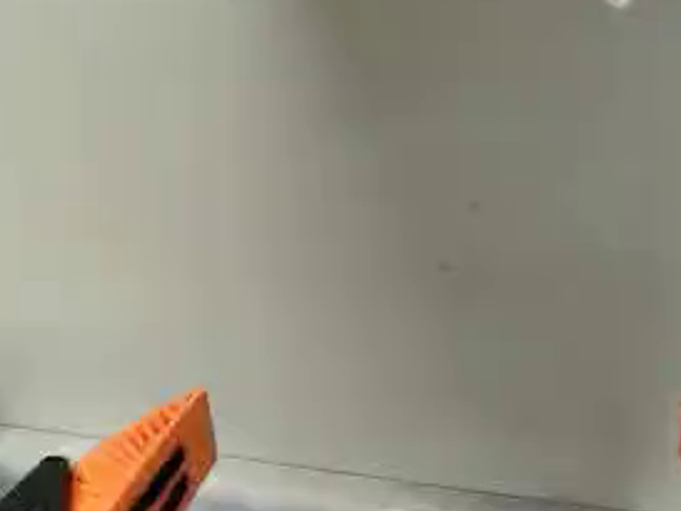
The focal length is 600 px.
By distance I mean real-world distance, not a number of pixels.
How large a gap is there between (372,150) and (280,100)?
0.170ft

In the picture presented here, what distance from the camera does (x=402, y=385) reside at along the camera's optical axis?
36.4 centimetres

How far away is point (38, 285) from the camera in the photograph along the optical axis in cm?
43.2

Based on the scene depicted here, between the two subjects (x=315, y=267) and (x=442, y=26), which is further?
(x=315, y=267)

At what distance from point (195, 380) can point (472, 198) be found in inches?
9.45

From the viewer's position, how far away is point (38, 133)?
37.0cm

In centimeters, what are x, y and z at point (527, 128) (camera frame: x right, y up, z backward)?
(8.5, 5.9, -26.4)

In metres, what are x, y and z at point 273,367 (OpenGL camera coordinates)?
(-0.042, -0.072, -0.395)

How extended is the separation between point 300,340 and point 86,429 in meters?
0.226

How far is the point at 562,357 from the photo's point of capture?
0.314 meters

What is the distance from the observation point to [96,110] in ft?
1.141

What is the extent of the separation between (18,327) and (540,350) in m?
0.363

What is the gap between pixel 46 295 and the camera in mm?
435

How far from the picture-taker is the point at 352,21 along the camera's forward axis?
273 mm

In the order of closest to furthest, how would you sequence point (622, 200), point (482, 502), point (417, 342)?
point (622, 200)
point (417, 342)
point (482, 502)

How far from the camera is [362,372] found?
14.58 inches

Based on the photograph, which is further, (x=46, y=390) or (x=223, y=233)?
(x=46, y=390)

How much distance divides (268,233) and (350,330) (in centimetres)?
7.4

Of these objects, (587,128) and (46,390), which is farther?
(46,390)

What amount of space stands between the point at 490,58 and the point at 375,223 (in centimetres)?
10.4

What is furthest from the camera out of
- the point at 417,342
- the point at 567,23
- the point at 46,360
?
the point at 46,360

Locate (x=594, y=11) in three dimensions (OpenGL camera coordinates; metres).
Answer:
(0.104, 0.101, -0.232)

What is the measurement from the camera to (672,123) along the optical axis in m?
0.239
